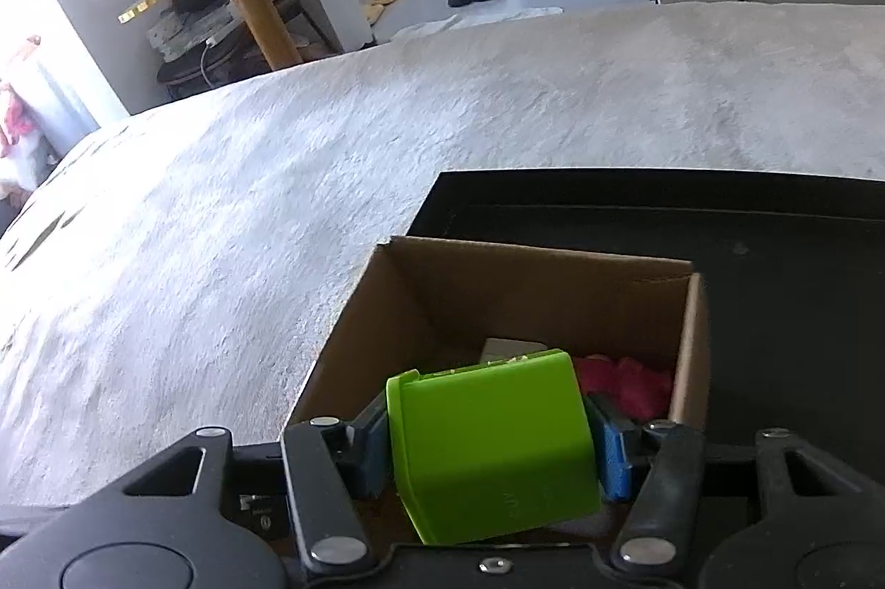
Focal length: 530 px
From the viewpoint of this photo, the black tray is 24 centimeters away.
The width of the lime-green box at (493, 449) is 4 centimeters.
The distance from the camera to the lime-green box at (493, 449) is 11 centimeters.
